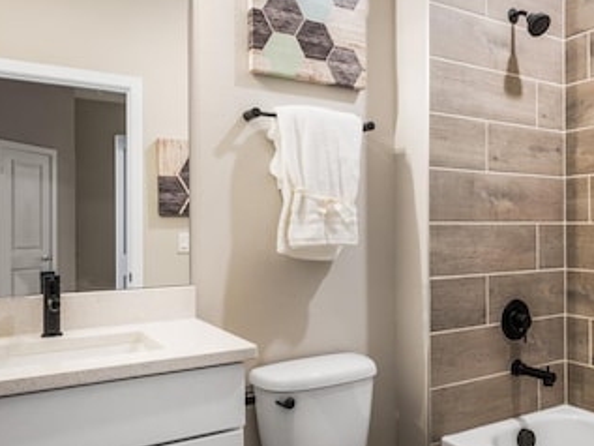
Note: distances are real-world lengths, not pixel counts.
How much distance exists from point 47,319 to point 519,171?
67.5 inches

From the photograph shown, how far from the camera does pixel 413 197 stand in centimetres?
202

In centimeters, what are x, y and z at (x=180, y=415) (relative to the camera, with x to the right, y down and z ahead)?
(-25, 43, 127)

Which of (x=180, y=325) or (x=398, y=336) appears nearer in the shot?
(x=180, y=325)

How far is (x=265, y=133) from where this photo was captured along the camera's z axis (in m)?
1.90

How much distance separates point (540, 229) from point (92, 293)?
1.68 m

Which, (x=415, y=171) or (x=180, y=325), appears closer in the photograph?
(x=180, y=325)

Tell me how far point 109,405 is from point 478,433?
135 cm

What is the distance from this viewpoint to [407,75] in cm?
206

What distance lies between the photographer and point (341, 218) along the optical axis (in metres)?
1.82

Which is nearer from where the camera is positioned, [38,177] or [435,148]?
[38,177]

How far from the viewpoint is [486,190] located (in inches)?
80.7

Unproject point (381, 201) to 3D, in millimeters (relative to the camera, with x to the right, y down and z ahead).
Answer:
(336, -83, 2110)

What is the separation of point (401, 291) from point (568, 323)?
31.4 inches

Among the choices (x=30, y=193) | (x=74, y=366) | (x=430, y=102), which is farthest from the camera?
(x=430, y=102)

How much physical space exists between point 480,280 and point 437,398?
468mm

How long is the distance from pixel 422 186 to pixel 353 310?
53 centimetres

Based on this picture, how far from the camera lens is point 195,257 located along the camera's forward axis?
1794mm

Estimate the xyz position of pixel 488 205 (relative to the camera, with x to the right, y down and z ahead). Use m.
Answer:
(0.75, -0.07, 2.05)

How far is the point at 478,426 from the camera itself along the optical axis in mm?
2014

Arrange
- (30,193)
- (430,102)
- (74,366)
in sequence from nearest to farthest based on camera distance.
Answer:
1. (74,366)
2. (30,193)
3. (430,102)

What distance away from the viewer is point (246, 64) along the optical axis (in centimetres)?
187

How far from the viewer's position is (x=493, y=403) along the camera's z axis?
2056 millimetres
